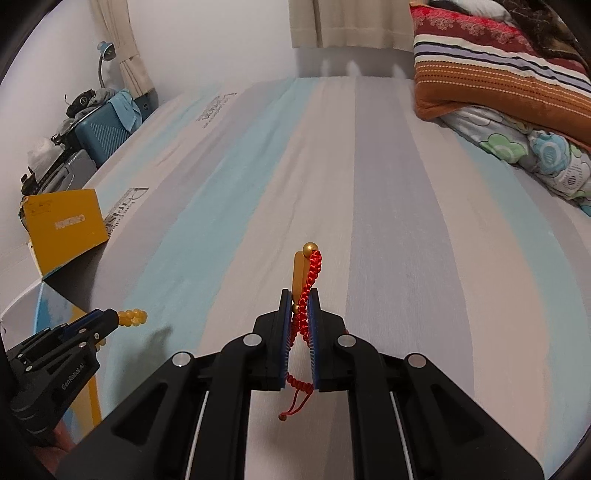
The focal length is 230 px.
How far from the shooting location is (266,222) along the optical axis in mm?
331

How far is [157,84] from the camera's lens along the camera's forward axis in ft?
2.73

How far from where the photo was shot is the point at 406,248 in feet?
0.90

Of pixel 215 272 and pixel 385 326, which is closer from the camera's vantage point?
pixel 385 326

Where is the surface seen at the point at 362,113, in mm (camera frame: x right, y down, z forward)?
(173, -363, 558)

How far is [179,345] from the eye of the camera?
0.712ft

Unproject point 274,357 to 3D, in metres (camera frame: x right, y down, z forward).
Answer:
(-0.009, 0.040, 0.070)

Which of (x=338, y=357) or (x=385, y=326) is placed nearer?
(x=338, y=357)

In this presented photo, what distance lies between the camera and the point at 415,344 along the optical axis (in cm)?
19.6

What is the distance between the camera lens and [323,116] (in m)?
0.56

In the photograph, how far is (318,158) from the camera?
1.423 feet

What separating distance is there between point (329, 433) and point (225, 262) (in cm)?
23.9

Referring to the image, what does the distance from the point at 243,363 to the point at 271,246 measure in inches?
9.49

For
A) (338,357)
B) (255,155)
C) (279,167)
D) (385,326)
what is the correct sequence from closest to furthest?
(338,357)
(385,326)
(279,167)
(255,155)

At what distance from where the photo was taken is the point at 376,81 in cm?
69.3

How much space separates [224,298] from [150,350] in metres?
0.12

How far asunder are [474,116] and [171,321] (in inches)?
30.59
